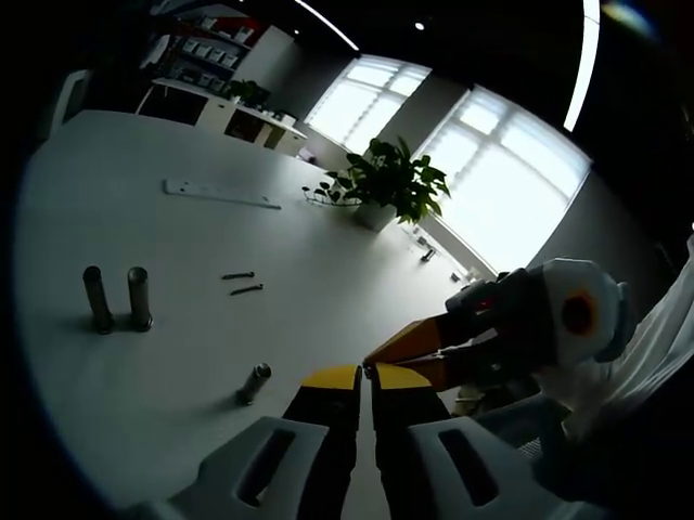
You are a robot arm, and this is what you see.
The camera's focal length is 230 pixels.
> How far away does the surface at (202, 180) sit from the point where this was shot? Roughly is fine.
0.4m
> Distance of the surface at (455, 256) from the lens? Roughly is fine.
2.3m
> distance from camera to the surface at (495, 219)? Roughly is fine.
2.1m
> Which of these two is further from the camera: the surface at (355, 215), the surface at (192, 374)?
The surface at (355, 215)
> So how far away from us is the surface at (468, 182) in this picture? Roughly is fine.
2.2m
